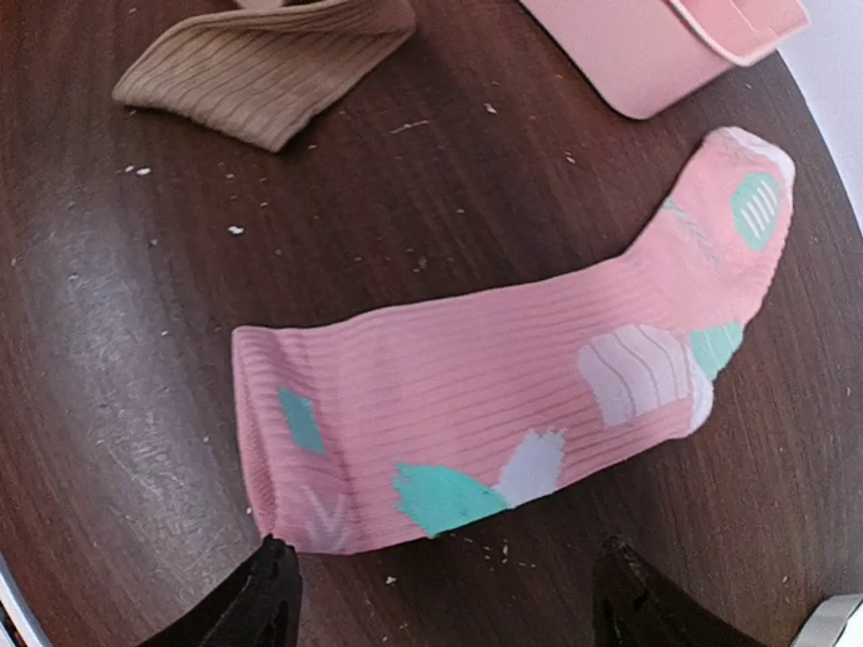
<question>Could you estimate how far the pink sock @ (513, 391) is from the fingertips of the gripper? Round it.</question>
<answer>about 3 inches</answer>
